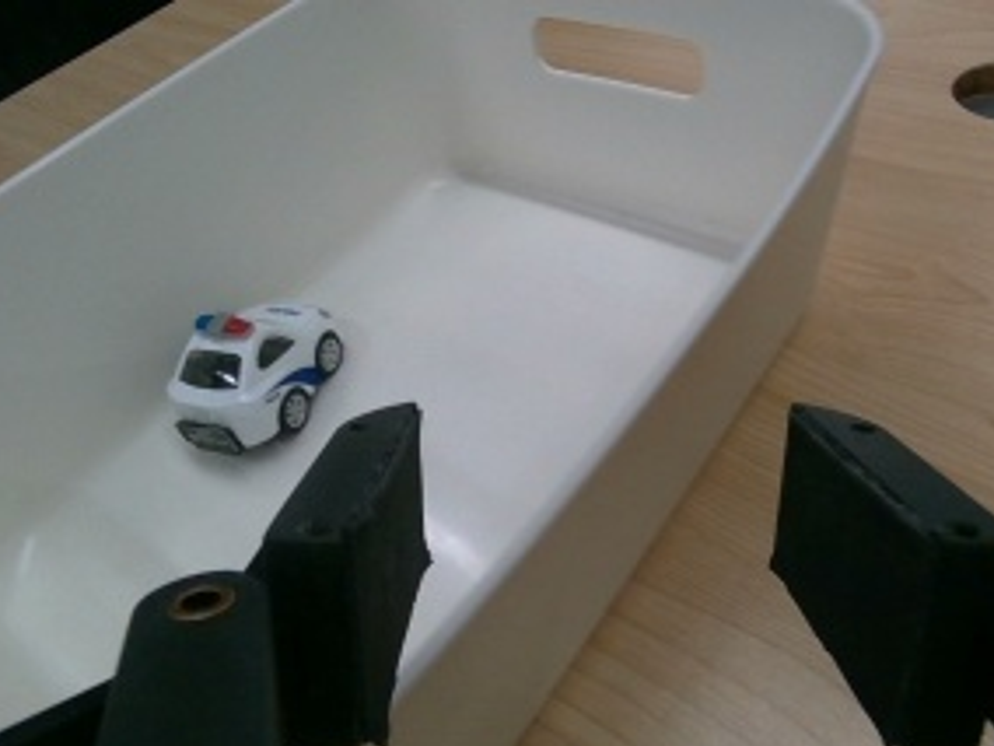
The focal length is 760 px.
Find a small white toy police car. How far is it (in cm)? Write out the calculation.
Location: (264, 355)
Opposite edges: (168, 391), (338, 365)
Apparent span = √((338 - 168)² + (391 - 365)²) = 172 px
Real span ≈ 5.7 cm
Distance = focal length · real span / apparent span = 760 · 5.7 / 172 = 25.2 cm
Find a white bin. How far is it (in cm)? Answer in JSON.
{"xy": [547, 222], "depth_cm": 31.6}
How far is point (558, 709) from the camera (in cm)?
19.5
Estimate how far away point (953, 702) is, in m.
0.073
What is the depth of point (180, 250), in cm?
26.7
